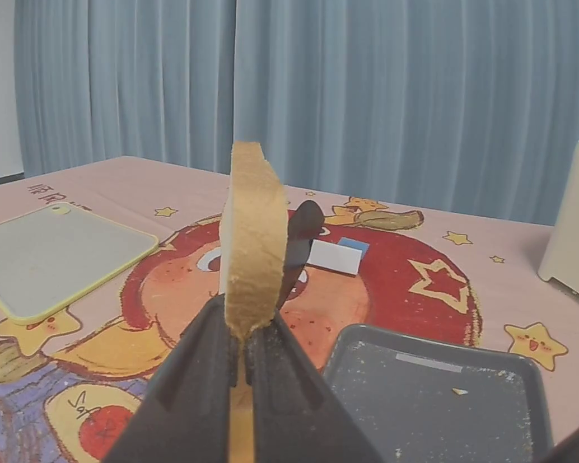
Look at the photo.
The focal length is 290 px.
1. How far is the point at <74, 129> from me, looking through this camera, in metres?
1.69 metres
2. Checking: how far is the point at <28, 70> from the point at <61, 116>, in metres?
0.91 metres
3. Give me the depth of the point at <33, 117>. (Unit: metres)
1.98 metres
